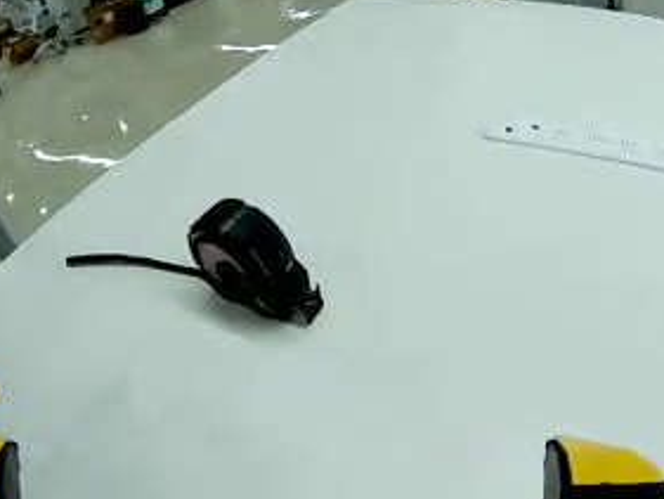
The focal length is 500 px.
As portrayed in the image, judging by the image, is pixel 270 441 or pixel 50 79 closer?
pixel 270 441

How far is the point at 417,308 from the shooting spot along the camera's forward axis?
1.230 feet

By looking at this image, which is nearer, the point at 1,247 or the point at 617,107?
the point at 617,107

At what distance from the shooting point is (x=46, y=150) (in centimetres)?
257.5

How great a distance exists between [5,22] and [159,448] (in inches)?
218.74

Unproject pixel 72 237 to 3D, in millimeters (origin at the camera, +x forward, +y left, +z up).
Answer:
(511, 293, 10)

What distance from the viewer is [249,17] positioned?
377.0 cm

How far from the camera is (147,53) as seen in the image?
3.553m

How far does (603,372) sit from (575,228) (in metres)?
0.151

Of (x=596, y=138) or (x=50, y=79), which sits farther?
(x=50, y=79)

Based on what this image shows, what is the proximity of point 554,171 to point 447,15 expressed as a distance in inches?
22.23

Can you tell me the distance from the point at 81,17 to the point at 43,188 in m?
3.046

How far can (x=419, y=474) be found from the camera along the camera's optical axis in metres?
0.278

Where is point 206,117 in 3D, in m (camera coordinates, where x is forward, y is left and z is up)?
(0.687, 0.180, 0.190)

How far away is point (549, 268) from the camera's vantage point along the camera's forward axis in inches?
15.04

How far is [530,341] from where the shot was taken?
0.335 meters

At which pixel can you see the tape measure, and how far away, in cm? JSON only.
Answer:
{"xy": [251, 258], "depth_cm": 35.2}

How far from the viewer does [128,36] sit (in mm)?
4103
